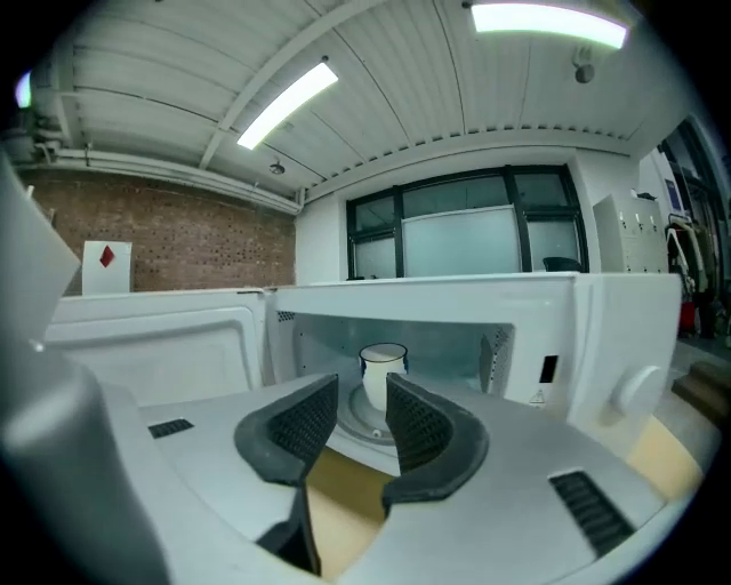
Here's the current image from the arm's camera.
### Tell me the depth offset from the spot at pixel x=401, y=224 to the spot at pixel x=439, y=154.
-0.75 m

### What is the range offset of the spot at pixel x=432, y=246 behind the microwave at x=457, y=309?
2.30 m

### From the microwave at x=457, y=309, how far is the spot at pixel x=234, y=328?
0.27 m

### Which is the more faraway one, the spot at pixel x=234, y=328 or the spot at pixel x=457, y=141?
the spot at pixel x=457, y=141

